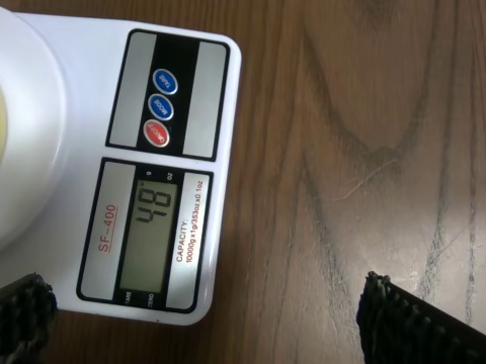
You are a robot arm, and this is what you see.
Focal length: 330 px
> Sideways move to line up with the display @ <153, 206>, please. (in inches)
left: 1.0 in
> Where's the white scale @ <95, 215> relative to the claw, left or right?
left
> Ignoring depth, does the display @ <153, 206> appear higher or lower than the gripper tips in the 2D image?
higher
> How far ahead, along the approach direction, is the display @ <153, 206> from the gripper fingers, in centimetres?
~6.8 cm
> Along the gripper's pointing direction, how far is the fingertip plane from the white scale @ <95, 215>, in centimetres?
~6.4 cm
